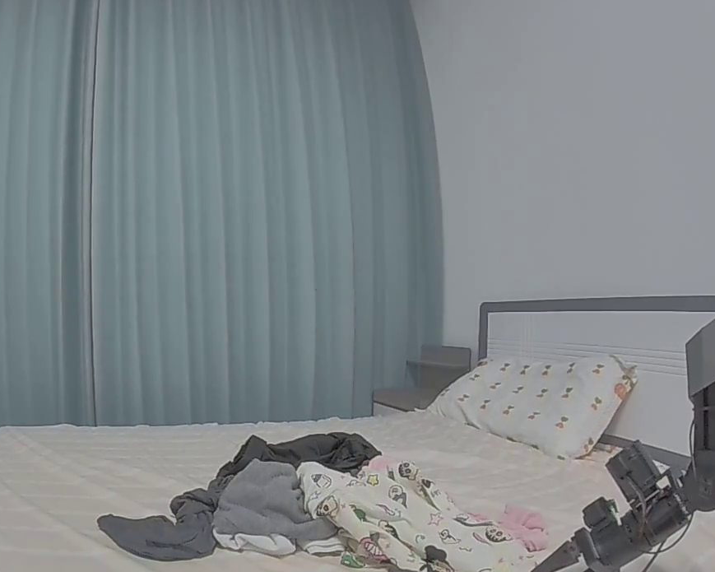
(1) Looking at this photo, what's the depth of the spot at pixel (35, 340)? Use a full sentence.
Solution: Relative to the camera, the spot at pixel (35, 340) sits at a depth of 1.324 meters.
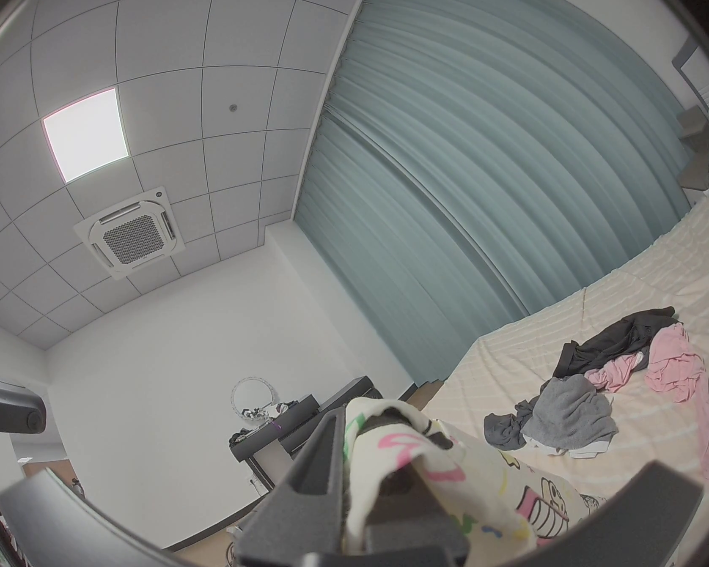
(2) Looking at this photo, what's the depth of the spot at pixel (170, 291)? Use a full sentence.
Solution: Relative to the camera, the spot at pixel (170, 291) sits at a depth of 2.321 meters.
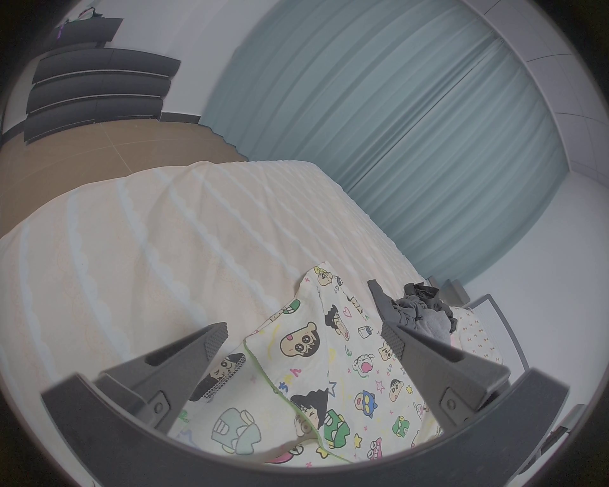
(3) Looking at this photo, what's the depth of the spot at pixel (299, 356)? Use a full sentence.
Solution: Relative to the camera, the spot at pixel (299, 356) sits at a depth of 0.171 meters.
